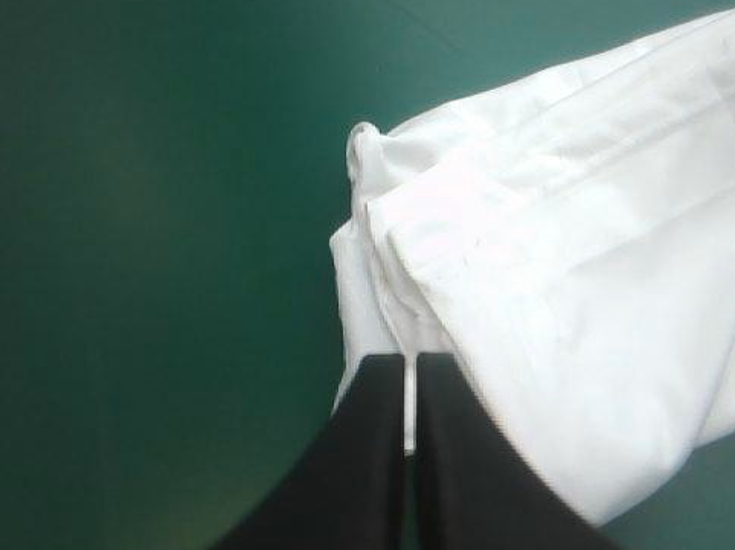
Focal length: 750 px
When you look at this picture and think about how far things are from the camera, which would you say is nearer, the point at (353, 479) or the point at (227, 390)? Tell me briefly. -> That would be the point at (353, 479).
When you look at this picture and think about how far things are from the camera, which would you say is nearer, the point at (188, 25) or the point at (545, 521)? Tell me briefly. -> That would be the point at (545, 521).
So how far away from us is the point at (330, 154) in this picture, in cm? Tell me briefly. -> Close to 37.0 cm.
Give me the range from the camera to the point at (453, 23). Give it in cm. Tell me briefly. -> 36.6 cm, roughly.
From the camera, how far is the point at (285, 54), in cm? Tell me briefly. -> 38.4 cm.
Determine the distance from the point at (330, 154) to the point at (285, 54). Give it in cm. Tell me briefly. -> About 6.1 cm apart.
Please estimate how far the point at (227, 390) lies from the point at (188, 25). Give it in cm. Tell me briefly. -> My estimate is 19.3 cm.
